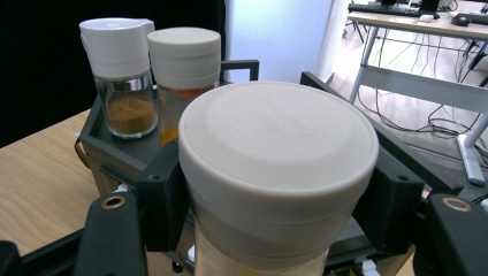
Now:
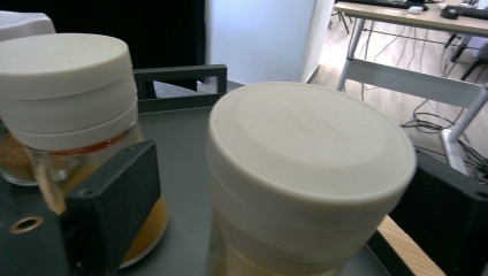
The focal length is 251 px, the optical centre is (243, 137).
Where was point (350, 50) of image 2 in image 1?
[364, 57]
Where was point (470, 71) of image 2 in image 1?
[487, 78]
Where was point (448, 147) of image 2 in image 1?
[464, 152]
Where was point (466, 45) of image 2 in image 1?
[484, 52]
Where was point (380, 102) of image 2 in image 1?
[394, 109]
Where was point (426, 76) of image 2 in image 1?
[440, 82]
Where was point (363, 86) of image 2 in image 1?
[377, 92]
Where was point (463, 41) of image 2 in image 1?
[481, 49]
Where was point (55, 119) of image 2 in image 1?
[189, 69]
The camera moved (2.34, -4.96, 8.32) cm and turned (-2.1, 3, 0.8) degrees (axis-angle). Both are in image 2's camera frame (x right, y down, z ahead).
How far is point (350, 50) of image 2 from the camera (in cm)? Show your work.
Match in image 1: (364, 57)
Lens distortion: small
Corrected for the turn = (364, 57) rotated by (2.1, -3, -0.8) degrees = (348, 47)
Parallax in y = 47 - 50 = -3 px, too small to triangulate
Depth ≈ 151.3 cm
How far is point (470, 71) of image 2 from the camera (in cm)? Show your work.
Match in image 1: (487, 78)
Lens distortion: small
Corrected for the turn = (487, 78) rotated by (2.1, -3, -0.8) degrees = (464, 68)
Parallax in x = 464 - 470 = -6 px, too small to triangulate
Depth ≈ 234.1 cm
